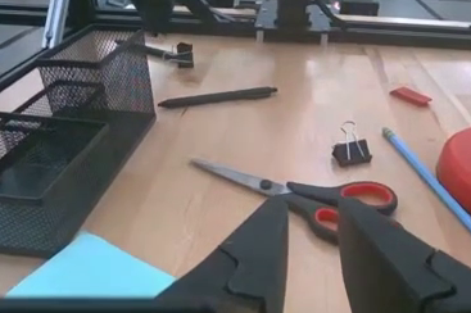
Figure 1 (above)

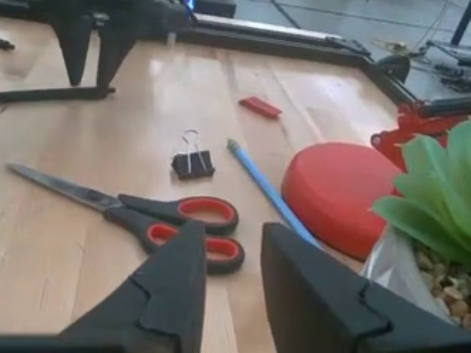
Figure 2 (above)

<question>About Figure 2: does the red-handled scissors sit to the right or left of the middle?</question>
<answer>left</answer>
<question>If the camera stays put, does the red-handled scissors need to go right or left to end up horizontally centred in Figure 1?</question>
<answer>left</answer>
